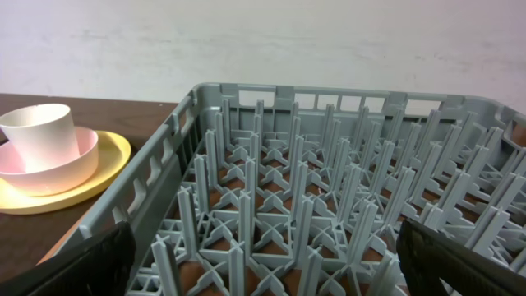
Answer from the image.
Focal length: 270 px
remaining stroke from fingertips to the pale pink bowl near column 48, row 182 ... 19.8 cm
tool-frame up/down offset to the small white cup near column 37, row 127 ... 3.8 cm down
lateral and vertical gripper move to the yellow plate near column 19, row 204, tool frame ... 28.9 cm left; 12.2 cm down
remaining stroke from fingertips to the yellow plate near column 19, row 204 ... 18.4 cm
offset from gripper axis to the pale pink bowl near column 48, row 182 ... 25.8 cm left; 10.0 cm down
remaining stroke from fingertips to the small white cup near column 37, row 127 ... 22.3 cm
